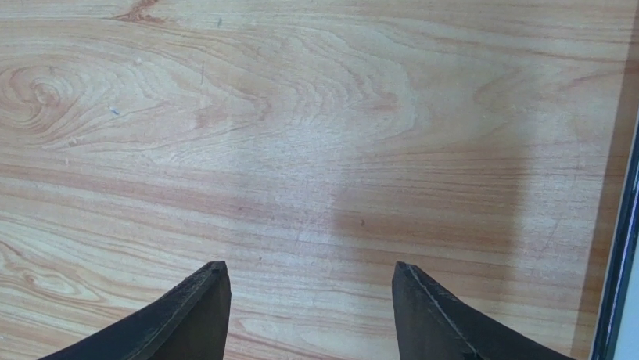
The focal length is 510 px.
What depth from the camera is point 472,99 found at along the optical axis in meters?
0.178

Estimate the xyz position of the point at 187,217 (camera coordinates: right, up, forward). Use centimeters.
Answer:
(-5.7, -1.6, 21.7)

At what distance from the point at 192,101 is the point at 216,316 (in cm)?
10.8

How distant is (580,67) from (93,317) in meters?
0.231

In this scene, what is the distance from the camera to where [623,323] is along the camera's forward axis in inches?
6.02

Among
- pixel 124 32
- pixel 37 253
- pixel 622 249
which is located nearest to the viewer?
pixel 622 249

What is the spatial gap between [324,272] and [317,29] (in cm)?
9.3

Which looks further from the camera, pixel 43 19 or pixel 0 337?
pixel 0 337

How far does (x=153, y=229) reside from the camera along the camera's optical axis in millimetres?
223

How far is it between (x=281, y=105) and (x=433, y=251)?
81 mm

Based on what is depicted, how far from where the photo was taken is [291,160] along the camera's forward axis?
7.89 inches

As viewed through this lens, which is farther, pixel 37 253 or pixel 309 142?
pixel 37 253

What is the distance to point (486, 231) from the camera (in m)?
0.180

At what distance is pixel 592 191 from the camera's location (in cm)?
16.9

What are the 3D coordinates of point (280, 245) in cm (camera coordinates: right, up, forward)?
(-1.6, -2.7, 20.5)

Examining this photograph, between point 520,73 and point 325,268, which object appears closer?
point 520,73

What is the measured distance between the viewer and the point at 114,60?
0.725 ft

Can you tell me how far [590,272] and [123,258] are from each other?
0.192 meters

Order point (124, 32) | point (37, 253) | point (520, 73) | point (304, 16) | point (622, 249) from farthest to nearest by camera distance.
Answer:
point (37, 253)
point (124, 32)
point (304, 16)
point (520, 73)
point (622, 249)

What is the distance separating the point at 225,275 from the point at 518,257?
10.3 centimetres

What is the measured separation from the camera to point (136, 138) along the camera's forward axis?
0.221 metres

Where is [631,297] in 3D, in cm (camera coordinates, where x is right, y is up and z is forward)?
(9.5, -3.6, 15.2)

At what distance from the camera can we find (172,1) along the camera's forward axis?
210 millimetres
